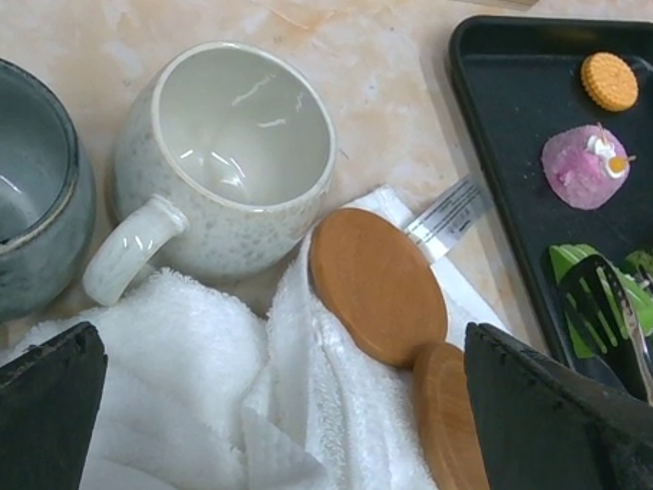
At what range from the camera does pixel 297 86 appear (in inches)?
10.54

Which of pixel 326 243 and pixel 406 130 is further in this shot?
pixel 406 130

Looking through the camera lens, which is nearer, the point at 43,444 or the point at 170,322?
the point at 43,444

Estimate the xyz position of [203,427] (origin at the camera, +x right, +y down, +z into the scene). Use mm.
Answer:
(-45, 67, 223)

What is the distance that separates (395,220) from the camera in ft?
1.177

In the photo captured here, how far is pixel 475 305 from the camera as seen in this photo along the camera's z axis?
0.365 m

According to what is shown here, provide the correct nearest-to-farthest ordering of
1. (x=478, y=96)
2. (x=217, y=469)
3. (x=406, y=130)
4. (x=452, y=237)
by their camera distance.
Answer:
1. (x=217, y=469)
2. (x=452, y=237)
3. (x=406, y=130)
4. (x=478, y=96)

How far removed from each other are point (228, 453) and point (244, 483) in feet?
0.040

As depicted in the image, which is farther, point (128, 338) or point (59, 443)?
point (128, 338)

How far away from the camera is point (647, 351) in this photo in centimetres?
35.4

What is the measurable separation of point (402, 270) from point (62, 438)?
9.34 inches

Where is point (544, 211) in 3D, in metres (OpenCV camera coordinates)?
(0.143, -0.022, 0.420)

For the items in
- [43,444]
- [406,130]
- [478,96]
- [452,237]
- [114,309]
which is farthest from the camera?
[478,96]

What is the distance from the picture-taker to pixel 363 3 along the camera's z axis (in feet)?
1.384

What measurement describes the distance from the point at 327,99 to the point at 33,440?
0.309m

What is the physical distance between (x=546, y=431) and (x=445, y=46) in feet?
1.237

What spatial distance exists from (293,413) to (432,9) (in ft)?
1.079

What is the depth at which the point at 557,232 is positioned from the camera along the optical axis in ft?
1.374

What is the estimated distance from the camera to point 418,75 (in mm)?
419

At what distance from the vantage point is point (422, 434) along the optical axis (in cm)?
26.1

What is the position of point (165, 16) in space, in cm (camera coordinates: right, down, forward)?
(-9.3, -13.2, 35.5)

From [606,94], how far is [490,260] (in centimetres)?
18.2

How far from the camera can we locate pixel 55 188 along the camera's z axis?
24.9 centimetres
